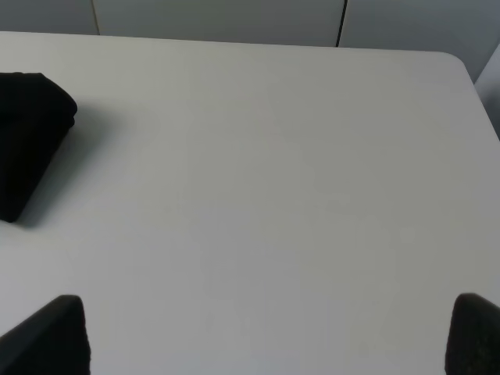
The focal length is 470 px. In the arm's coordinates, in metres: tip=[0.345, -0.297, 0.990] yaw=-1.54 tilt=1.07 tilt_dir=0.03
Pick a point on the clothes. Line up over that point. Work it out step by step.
Clothes: pixel (26, 133)
Going straight down, the gripper lands: below the picture
Error right in the picture ≈ -0.196 m
Error up in the picture ≈ 0.265 m
Picture right, in the arm's axes = (cos(yaw), sin(yaw)) = (cos(-1.54), sin(-1.54)) = (0.031, -1.000)
Picture up, in the arm's axes = (-sin(yaw), cos(yaw)) = (1.000, 0.031)
Move = error right × picture right + error up × picture up = -0.196 × (0.031, -1.000) + 0.265 × (1.000, 0.031) = (0.259, 0.204) m
Goal = tip + move = (0.345, -0.297) + (0.259, 0.204) = (0.604, -0.093) m
Length of the move = √(0.259² + 0.204²) = 0.330 m
Lined up before moving (within 0.02 m)? 0.330 ≥ 0.02, so no
